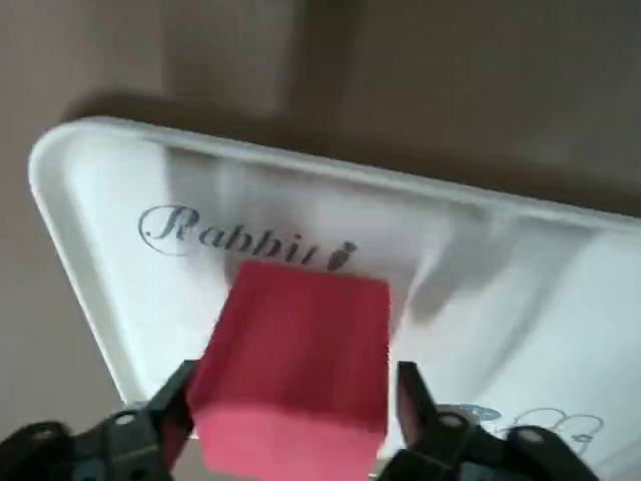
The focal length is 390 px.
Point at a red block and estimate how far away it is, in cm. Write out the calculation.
Location: (287, 395)
Edges: (200, 362), (387, 390)
Size in pixels = sqrt((387 - 200)**2 + (390 - 362)**2) = 189 px
Physical size ~ 6.0 cm
Distance = focal length * physical size / size in pixels = 390 * 6.0 / 189 = 12.4 cm
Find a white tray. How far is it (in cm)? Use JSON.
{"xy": [517, 306], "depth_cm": 15.5}
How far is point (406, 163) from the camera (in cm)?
12.4
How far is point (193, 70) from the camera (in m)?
0.113
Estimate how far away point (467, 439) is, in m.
0.093
